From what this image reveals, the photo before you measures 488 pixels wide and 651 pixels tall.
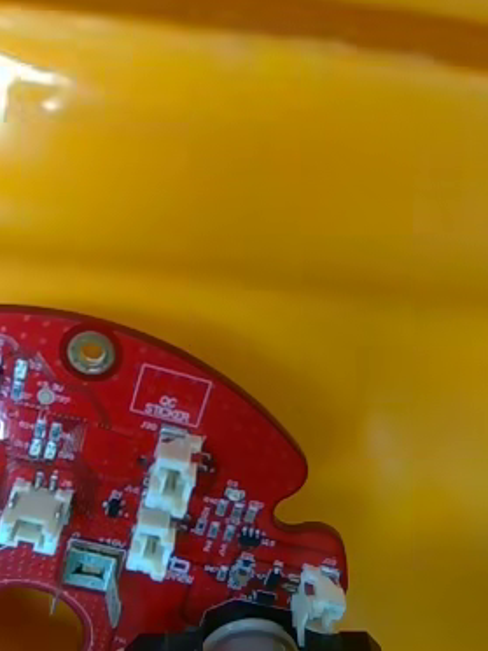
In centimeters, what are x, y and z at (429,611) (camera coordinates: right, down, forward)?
(3.6, 5.6, 13.3)

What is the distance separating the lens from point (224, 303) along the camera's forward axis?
0.362 feet

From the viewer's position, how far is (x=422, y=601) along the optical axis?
0.131 m

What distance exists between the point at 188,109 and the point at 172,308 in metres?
0.031

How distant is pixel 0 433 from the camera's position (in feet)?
0.343

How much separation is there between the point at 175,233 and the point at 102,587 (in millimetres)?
59

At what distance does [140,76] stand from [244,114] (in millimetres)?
16

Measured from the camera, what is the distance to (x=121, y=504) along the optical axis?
0.109 metres

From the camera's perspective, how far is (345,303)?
112 mm

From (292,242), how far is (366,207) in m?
0.013

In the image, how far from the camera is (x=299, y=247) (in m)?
0.109

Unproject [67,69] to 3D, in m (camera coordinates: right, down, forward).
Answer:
(-0.025, -0.037, 0.098)

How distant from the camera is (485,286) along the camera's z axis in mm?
114

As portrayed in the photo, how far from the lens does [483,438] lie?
12.2 cm

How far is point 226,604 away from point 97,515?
0.027 meters

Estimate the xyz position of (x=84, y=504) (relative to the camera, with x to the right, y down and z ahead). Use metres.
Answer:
(-0.025, 0.028, 0.109)

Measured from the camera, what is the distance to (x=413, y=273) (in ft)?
0.368
